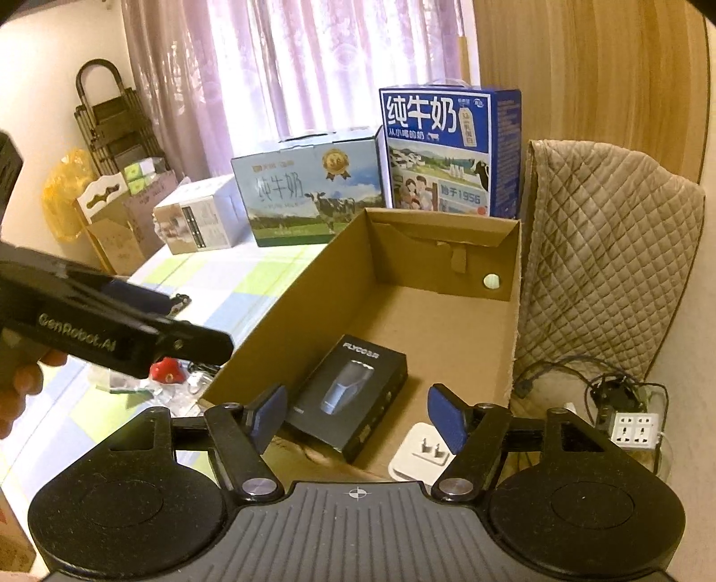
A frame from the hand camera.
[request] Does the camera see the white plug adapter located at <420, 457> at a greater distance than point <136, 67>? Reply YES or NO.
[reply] NO.
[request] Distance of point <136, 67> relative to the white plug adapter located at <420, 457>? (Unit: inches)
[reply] 93.9 inches.
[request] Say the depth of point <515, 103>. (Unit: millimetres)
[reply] 385 millimetres.
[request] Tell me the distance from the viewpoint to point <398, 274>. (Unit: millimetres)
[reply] 494 millimetres.
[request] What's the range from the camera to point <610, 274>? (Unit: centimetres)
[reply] 52.7 centimetres.
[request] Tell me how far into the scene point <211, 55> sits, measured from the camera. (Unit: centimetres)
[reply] 119.4 centimetres.
